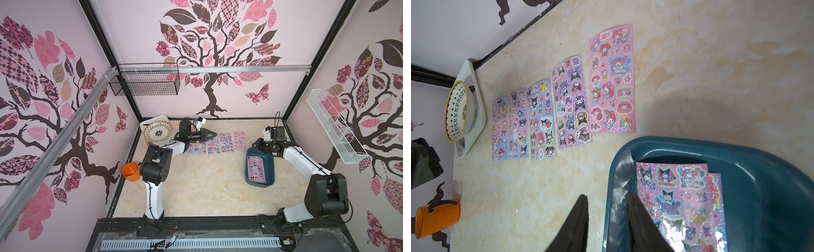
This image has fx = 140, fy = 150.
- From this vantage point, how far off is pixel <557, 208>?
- Pixel <557, 208> sits about 28.5 cm away.
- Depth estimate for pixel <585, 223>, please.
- Around 8.5 cm.
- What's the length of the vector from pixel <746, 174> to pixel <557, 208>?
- That's roughly 30.4 cm.
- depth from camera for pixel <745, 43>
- I'd say 16.4 cm.
